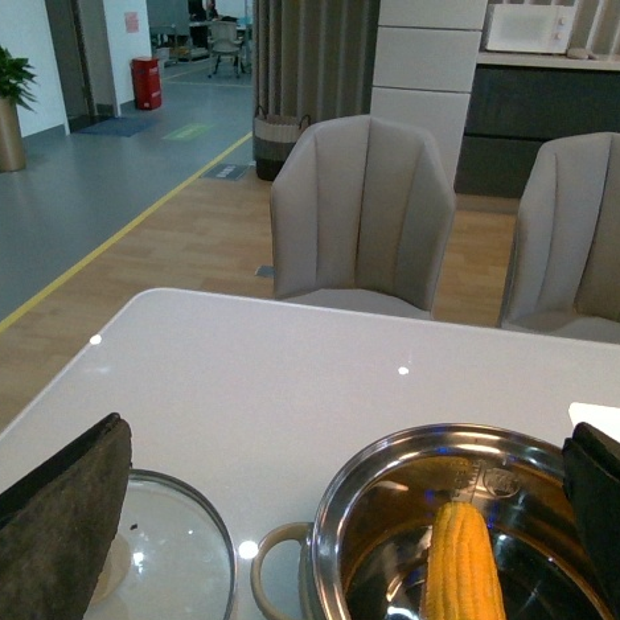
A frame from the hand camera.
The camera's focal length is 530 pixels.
whats the distance gripper tips -> the pot seen at (331, 530)
Use millimeters. Answer: 259 millimetres.
